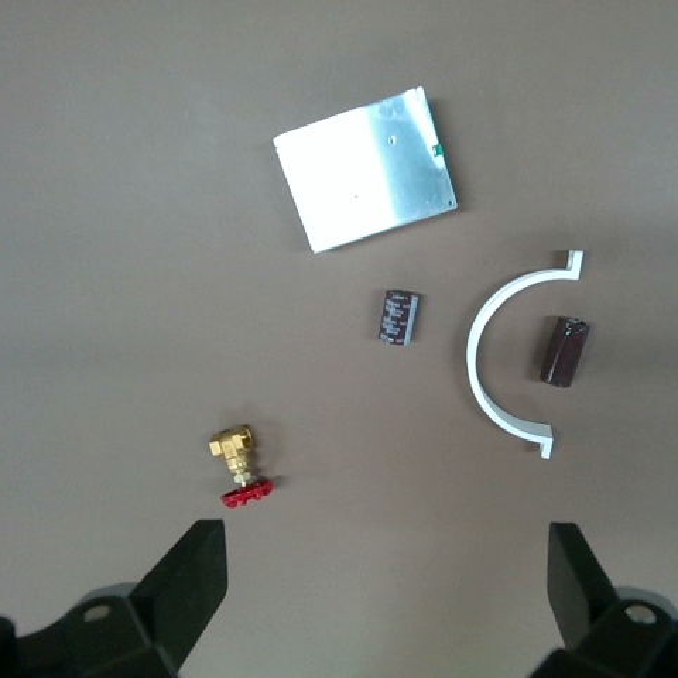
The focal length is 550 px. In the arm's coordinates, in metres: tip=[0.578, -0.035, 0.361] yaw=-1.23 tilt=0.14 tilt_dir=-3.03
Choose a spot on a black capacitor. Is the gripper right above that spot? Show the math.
Black capacitor: at (399, 315)
Going straight down, the gripper lands at: (422, 322)
Error right in the picture ≈ -0.020 m
Error up in the picture ≈ 0.012 m
Picture right, in the arm's axes = (cos(yaw), sin(yaw)) = (cos(-1.23), sin(-1.23)) = (0.334, -0.942)
Picture up, in the arm's axes = (-sin(yaw), cos(yaw)) = (0.942, 0.334)
Move = error right * picture right + error up * picture up = -0.020 * (0.334, -0.942) + 0.012 * (0.942, 0.334) = (0.005, 0.023) m
New position = tip + move = (0.578, -0.035) + (0.005, 0.023) = (0.583, -0.012) m
Distance to move = sqrt(0.005^2 + 0.023^2) = 0.024 m
Lined up (within 0.02 m)? 0.024 >= 0.02, so no
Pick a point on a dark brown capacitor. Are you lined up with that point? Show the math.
Dark brown capacitor: at (562, 351)
Going straight down, the gripper lands at: (422, 322)
Error right in the picture ≈ 0.128 m
Error up in the picture ≈ -0.023 m
Picture right, in the arm's axes = (cos(yaw), sin(yaw)) = (cos(-1.23), sin(-1.23)) = (0.334, -0.942)
Picture up, in the arm's axes = (-sin(yaw), cos(yaw)) = (0.942, 0.334)
Move = error right * picture right + error up * picture up = 0.128 * (0.334, -0.942) + (-0.023) * (0.942, 0.334) = (0.021, -0.128) m
New position = tip + move = (0.578, -0.035) + (0.021, -0.128) = (0.599, -0.163) m
Distance to move = sqrt(0.021^2 + (-0.128)^2) = 0.130 m
Lined up (within 0.02 m)? 0.130 >= 0.02, so no
